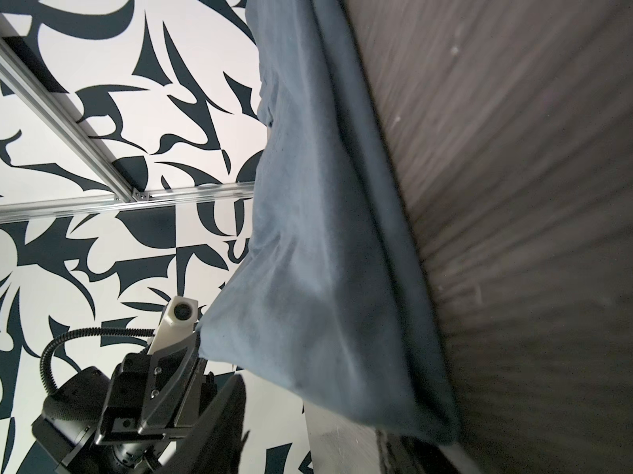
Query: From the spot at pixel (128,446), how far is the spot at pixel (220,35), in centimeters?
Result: 53.6
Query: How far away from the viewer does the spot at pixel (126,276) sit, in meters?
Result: 0.691
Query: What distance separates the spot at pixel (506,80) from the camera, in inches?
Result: 1.7
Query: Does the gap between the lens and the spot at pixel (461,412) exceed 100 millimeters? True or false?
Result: false
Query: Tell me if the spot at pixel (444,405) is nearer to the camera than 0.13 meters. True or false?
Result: true
